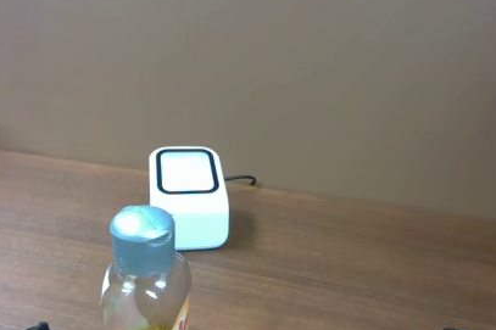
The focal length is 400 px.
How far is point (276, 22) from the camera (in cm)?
53.9
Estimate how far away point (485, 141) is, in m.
0.546
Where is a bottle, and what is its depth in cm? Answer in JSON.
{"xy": [149, 278], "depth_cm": 19.5}
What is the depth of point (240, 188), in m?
0.632
